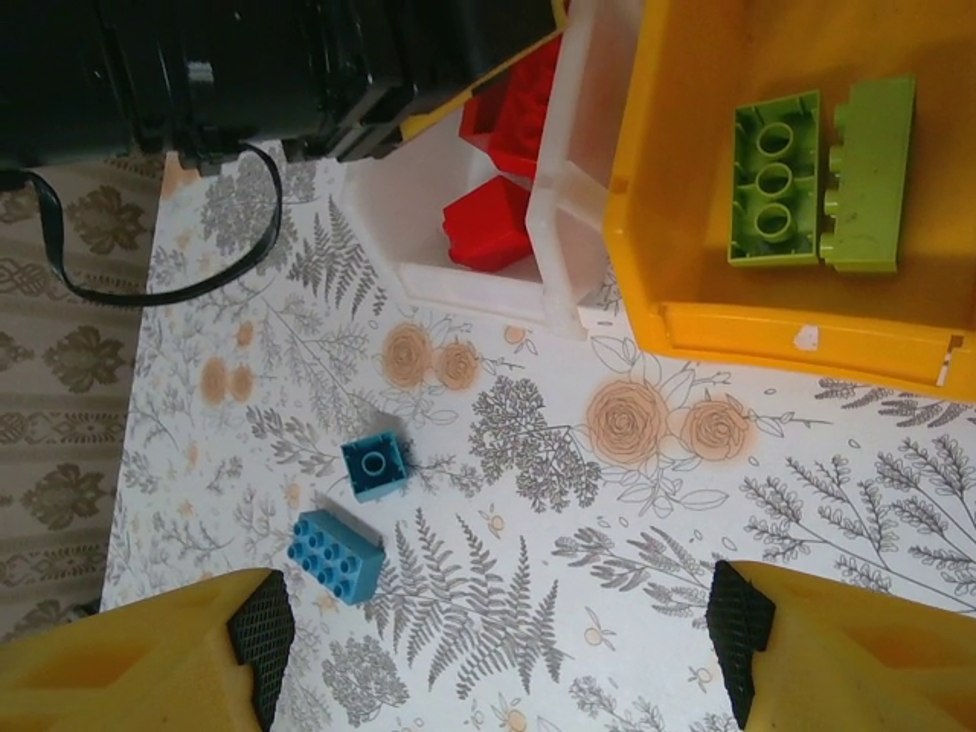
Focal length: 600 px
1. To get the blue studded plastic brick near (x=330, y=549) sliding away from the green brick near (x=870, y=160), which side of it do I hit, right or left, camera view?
right
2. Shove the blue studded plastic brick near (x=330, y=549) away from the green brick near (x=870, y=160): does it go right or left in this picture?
left
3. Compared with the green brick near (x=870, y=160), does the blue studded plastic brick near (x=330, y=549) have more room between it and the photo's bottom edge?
no
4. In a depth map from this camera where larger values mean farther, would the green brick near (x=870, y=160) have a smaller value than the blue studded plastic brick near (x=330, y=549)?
yes
